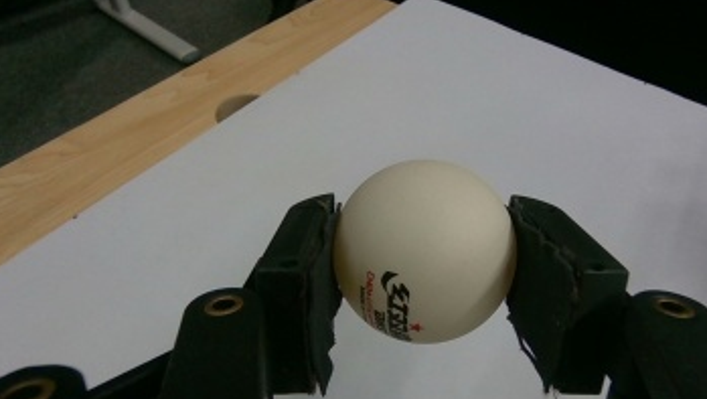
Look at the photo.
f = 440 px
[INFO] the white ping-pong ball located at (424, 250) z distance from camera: 7.7 cm.
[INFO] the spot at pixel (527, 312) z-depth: 8.4 cm.
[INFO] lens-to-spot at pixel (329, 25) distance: 47.8 cm.
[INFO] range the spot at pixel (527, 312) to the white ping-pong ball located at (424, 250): 2.6 cm.
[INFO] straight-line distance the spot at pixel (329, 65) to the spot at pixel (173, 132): 14.1 cm.
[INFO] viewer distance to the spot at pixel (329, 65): 39.3 cm.
